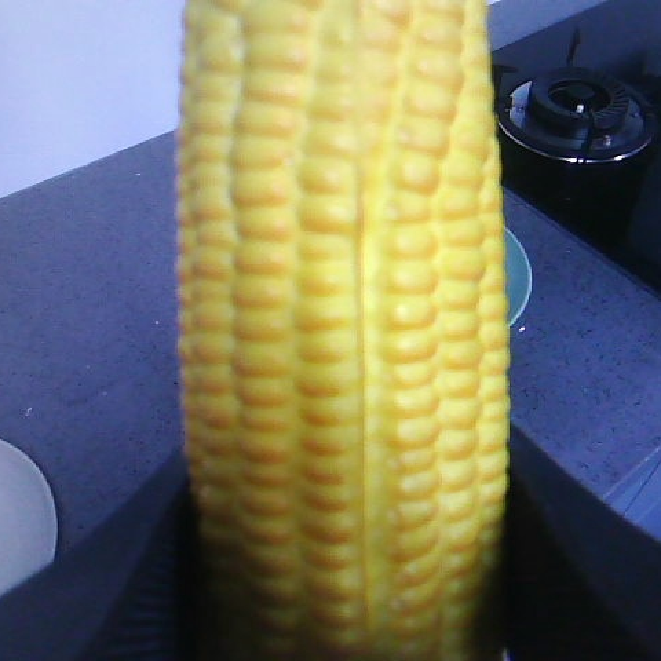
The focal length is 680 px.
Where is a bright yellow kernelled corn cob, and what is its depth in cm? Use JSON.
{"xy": [343, 343], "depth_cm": 8.5}
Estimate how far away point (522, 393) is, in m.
0.530
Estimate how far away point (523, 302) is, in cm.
57.2
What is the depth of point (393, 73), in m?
0.084
